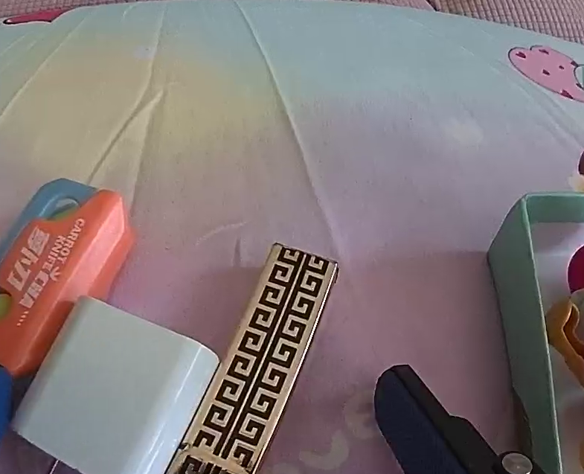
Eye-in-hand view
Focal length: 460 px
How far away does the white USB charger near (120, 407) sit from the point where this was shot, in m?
The white USB charger near (120, 407) sits about 0.09 meters away.
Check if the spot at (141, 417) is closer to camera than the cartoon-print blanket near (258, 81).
yes
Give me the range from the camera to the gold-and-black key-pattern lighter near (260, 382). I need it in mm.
The depth is 111 millimeters.
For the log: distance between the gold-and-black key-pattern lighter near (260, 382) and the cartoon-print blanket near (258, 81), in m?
Estimated: 0.14 meters.
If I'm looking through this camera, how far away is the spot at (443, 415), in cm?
Close to 9 centimeters.
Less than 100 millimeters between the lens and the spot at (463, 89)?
no
